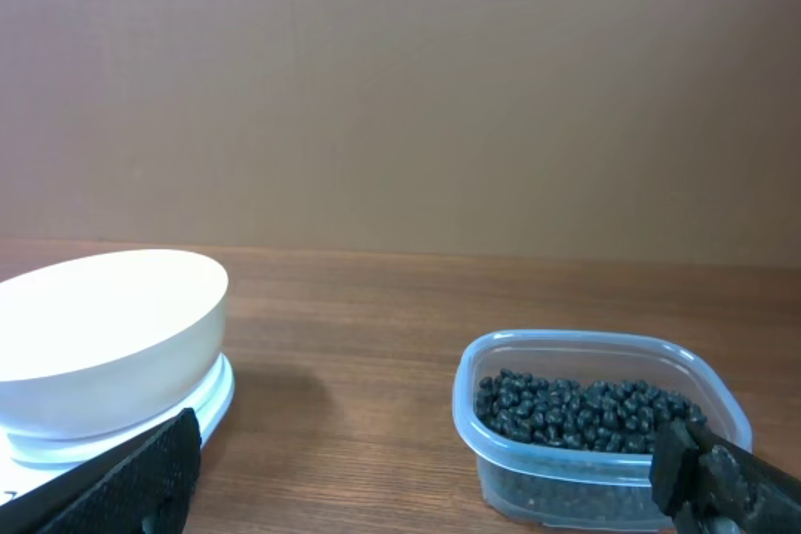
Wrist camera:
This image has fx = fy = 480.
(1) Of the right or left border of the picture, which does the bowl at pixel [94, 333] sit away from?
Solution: Right.
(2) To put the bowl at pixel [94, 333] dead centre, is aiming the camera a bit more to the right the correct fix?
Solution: No.
